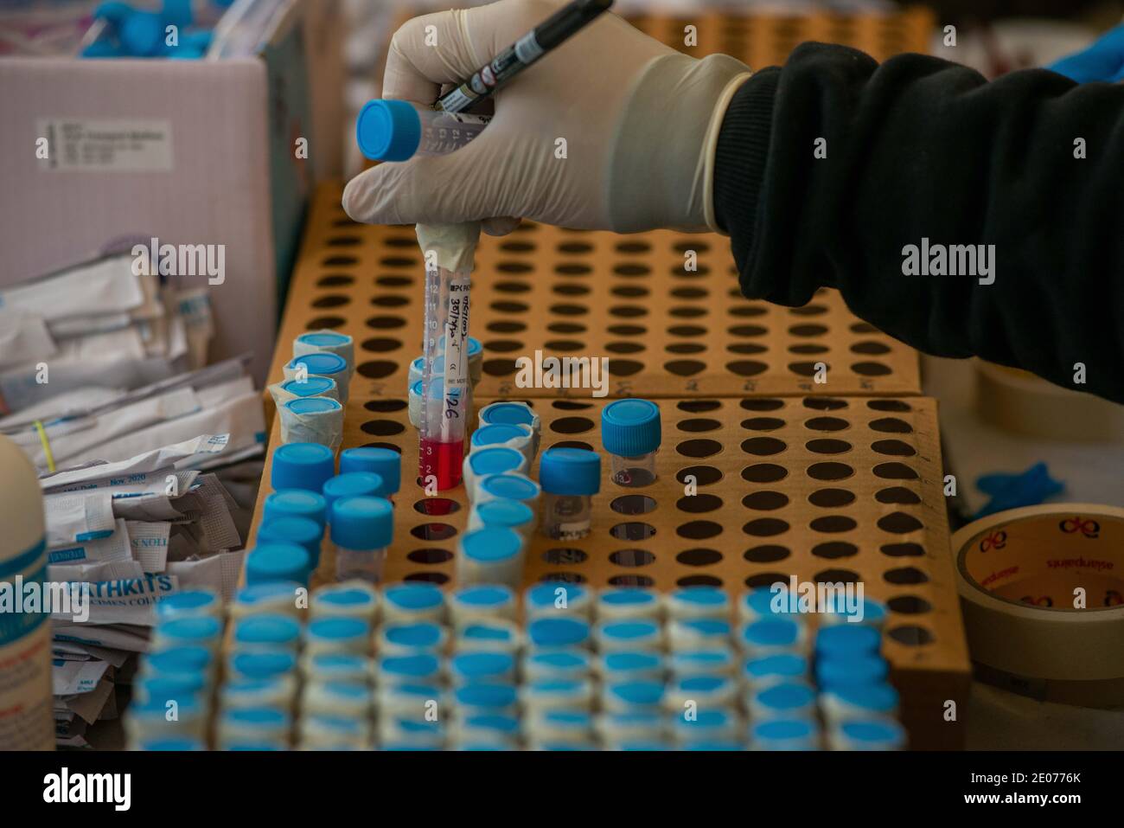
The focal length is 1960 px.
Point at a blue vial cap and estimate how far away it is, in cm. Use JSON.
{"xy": [869, 696], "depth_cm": 58.9}
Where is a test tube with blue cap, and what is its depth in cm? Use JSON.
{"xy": [569, 491], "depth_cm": 68.8}
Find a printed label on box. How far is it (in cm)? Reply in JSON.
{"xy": [107, 144], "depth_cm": 88.9}
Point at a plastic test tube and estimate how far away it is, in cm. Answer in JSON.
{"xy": [439, 283], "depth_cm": 71.6}
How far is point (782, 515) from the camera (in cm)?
71.1
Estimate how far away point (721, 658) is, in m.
0.600
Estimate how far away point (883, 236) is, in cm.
67.8
